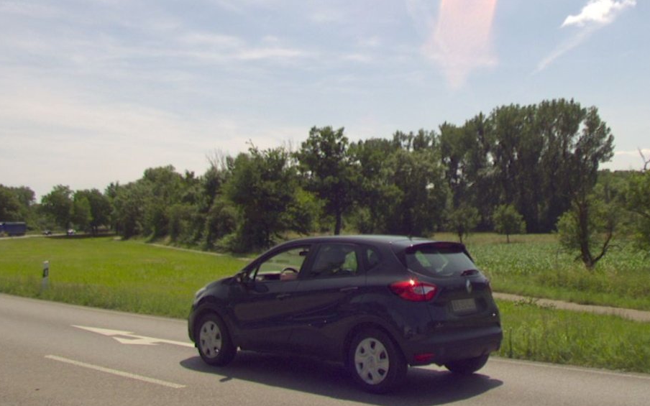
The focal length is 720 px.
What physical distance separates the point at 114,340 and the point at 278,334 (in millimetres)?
4341

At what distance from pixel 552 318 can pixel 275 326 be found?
2947 millimetres

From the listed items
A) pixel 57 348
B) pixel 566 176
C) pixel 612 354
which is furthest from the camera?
pixel 566 176

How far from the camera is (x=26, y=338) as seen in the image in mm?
11665

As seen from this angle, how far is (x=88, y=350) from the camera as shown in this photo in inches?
404

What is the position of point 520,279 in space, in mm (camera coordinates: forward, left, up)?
(6534, -1816, -685)

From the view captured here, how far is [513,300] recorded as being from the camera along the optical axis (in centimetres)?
644

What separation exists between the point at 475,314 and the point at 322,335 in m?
1.83

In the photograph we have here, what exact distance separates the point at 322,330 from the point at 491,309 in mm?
1930

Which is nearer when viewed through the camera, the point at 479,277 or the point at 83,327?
the point at 479,277

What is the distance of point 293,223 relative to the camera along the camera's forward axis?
60.0 meters

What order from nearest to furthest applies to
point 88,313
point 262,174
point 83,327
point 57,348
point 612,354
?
point 612,354, point 57,348, point 83,327, point 88,313, point 262,174

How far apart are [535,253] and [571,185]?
4542cm

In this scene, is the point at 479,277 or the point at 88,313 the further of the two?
the point at 88,313

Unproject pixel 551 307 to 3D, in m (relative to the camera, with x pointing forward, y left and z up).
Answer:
(6.81, -2.20, -0.98)

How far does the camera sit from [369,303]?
697 centimetres

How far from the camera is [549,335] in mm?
6688

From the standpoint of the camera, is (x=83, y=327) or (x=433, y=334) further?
(x=83, y=327)

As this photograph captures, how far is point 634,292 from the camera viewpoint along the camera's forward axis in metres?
19.8

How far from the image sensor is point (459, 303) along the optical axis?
628 cm

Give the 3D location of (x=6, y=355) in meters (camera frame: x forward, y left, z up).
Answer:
(9.72, 4.26, -2.00)

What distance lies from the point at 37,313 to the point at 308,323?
10965 millimetres

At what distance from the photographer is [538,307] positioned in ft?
21.8
